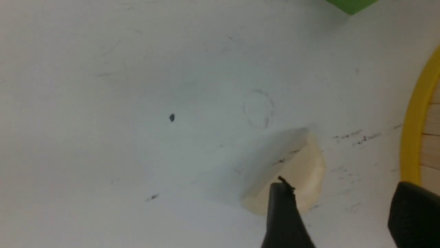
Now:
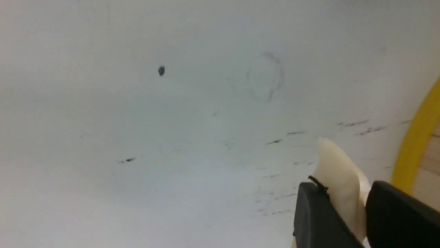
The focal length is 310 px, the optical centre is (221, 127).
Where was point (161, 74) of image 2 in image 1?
[171, 120]
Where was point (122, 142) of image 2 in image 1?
[148, 181]
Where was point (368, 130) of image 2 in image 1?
[364, 138]
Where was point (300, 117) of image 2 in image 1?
[297, 137]
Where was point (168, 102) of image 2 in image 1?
[181, 142]
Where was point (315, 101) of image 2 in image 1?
[307, 120]
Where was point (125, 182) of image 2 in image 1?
[155, 216]
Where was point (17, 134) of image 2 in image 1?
[64, 188]
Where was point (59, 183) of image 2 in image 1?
[101, 224]
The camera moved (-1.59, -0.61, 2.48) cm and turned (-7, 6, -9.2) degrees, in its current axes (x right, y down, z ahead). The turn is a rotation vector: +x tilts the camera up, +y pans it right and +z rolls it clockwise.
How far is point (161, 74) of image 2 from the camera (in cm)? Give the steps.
Same point in image 1: (171, 120)
Lens distortion: small
Corrected for the turn = (171, 120) rotated by (7, -6, 9.2) degrees = (141, 70)
Parallax in x = 141 - 161 = -20 px
Pixels from centre = 141 - 221 = -80 px
Depth = (focal length × move right - pixels from centre × move ahead) / parallax = (310 × (-1.59) - (-80) × 2.48) / (-20) = (-492.9 - (-198.4)) / (-20) = -294.5 / (-20) = 14.7 cm
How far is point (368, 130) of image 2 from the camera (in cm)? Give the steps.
Same point in image 1: (364, 138)
Lens distortion: small
Corrected for the turn = (364, 138) rotated by (7, -6, 9.2) degrees = (326, 120)
Parallax in x = 326 - 368 = -42 px
Pixels from centre = 326 - 221 = 105 px
Depth = (focal length × move right - pixels from centre × move ahead) / parallax = (310 × (-1.59) - 105 × 2.48) / (-42) = (-492.9 - 260.4) / (-42) = -753.3 / (-42) = 17.9 cm
